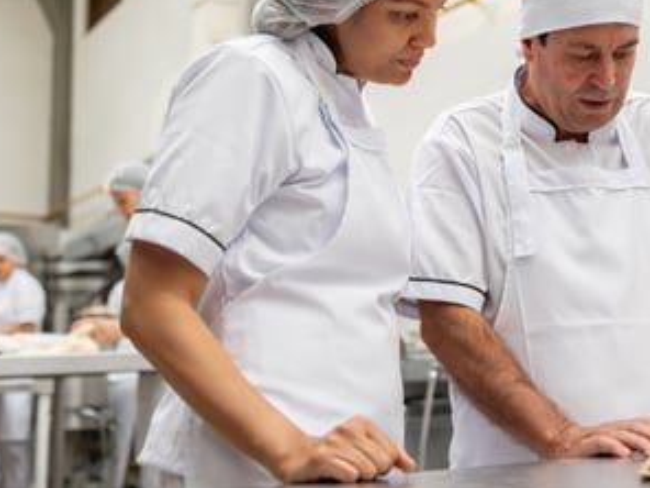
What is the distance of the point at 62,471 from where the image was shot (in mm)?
4061

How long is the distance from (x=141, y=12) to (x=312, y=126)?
21.5ft

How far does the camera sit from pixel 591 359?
1.29 metres

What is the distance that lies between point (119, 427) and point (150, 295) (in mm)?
3826

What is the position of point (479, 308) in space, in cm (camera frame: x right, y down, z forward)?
(21, 9, 133)

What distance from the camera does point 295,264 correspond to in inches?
38.5

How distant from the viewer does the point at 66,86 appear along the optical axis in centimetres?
892

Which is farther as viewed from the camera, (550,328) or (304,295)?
(550,328)

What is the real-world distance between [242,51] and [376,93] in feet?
12.9

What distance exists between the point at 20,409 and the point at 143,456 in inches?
157

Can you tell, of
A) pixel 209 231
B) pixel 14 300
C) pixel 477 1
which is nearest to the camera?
pixel 209 231

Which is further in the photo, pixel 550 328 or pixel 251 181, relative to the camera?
pixel 550 328

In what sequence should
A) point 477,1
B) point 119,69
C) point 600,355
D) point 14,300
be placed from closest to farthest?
point 600,355, point 477,1, point 14,300, point 119,69

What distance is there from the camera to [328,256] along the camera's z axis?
993 mm

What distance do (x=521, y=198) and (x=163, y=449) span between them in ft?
1.99

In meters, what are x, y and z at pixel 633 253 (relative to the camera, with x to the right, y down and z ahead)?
(0.42, 0.01, 1.32)

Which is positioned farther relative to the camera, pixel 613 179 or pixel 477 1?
pixel 477 1

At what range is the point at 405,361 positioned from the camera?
3.04m

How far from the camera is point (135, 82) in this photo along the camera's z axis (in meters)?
7.38

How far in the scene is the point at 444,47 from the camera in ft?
13.6

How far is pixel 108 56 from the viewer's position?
7.93 metres

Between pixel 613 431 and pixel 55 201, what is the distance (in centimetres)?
822

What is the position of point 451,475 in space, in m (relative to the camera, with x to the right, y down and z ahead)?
(0.12, 0.22, 0.93)
